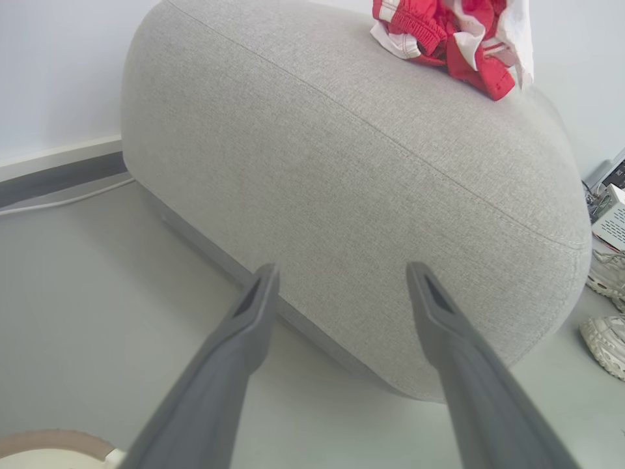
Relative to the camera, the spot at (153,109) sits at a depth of 15.0 inches.
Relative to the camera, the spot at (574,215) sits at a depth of 10.2 inches.
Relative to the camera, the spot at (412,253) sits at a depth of 10.6 inches.
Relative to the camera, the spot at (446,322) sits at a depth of 3.1 inches.
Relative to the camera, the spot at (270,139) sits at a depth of 12.2 inches.
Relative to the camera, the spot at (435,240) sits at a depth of 10.1 inches.
